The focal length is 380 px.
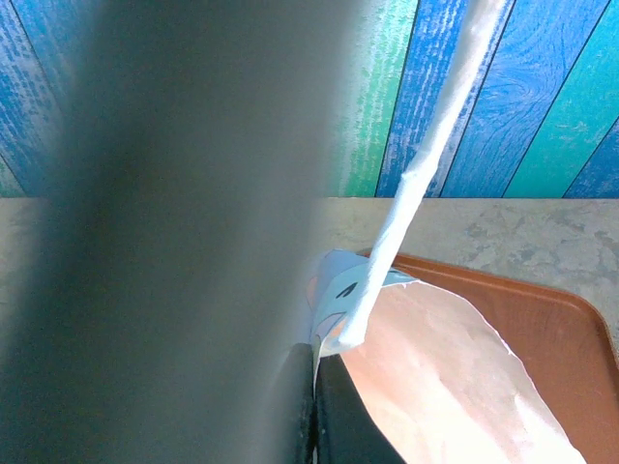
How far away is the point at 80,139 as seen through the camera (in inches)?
17.54

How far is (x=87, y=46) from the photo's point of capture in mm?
374

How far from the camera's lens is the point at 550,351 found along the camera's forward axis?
375mm

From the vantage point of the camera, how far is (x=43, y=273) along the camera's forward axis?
1.332ft

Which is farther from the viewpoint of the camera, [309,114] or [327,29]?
[309,114]

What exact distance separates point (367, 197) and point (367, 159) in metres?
0.052

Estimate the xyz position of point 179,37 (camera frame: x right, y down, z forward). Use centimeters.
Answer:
(-13.1, -19.4, 37.2)

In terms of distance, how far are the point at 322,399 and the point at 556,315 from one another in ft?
1.417

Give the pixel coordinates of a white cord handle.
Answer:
(406, 193)

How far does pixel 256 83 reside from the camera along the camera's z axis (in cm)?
41.1

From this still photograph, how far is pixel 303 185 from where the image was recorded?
0.511 m

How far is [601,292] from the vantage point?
0.431m

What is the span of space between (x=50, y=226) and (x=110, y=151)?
116mm

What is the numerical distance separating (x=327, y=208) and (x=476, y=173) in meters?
0.214

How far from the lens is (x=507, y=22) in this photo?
380 millimetres

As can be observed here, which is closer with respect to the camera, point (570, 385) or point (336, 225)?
point (570, 385)

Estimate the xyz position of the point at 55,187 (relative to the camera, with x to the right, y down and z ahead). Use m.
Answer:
(-0.338, -0.060, 0.493)

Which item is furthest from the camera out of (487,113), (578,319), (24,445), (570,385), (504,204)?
(504,204)
